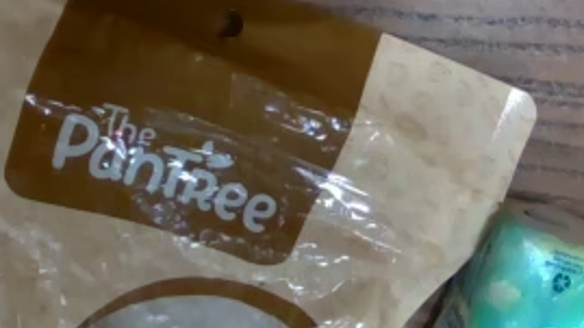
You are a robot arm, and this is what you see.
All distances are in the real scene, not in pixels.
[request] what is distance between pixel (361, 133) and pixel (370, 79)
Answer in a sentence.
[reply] My estimate is 13 millimeters.
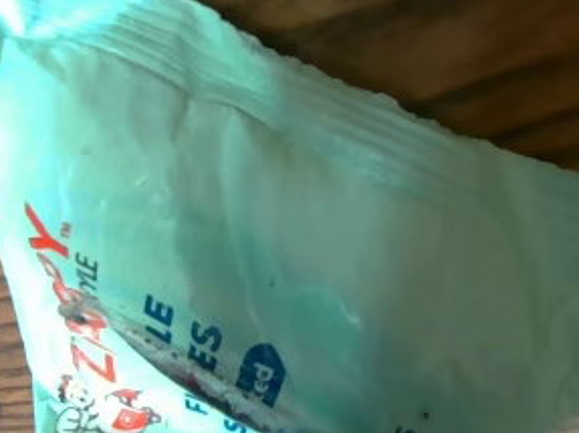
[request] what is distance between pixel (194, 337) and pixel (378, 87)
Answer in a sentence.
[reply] My estimate is 42 millimeters.
